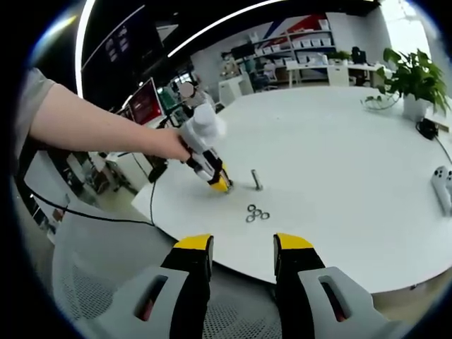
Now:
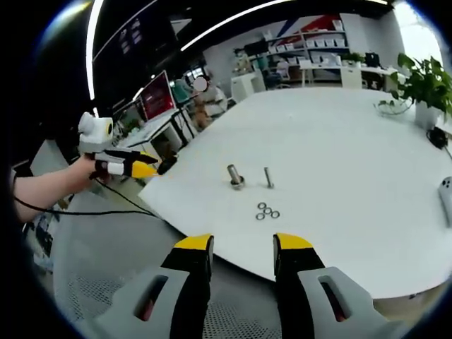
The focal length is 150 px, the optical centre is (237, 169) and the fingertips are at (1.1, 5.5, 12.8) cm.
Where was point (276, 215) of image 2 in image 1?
[266, 216]
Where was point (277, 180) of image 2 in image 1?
[266, 181]
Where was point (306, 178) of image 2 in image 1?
[294, 178]
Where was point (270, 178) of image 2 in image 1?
[258, 180]
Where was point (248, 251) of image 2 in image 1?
[242, 253]
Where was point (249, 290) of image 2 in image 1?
[247, 293]
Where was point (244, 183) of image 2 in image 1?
[233, 187]
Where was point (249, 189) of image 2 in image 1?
[238, 192]
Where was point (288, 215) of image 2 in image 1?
[277, 216]
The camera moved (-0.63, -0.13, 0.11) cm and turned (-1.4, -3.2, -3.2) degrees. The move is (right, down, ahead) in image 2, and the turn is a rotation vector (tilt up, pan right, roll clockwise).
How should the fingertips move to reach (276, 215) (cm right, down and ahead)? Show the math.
Same point in image 1: (266, 216)
Lens distortion: small
Without the rotation = (266, 216) rotated by (1.4, 3.2, 3.2) degrees = (272, 214)
Parallax in x = 272 - 276 = -4 px, too small to triangulate
Estimated depth ≈ 28.8 cm
Right of the camera ≈ 7.9 cm
Down from the camera ≈ 9.4 cm
From the fingertips = (right, down, depth) - fingertips = (7.9, 9.4, 28.8) - (1.1, 5.5, 12.8) = (6.8, 3.9, 16.0) cm
Between the fingers? no
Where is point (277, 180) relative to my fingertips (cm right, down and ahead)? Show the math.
Same point in image 1: (266, 181)
Lens distortion: small
Without the rotation = (266, 181) rotated by (1.4, 3.2, 3.2) degrees = (274, 179)
Parallax in x = 274 - 277 = -3 px, too small to triangulate
Estimated depth ≈ 36.0 cm
Right of the camera ≈ 9.9 cm
Down from the camera ≈ 2.7 cm
From the fingertips = (right, down, depth) - fingertips = (9.9, 2.7, 36.0) - (1.1, 5.5, 12.8) = (8.8, -2.8, 23.2) cm
Between the fingers? no
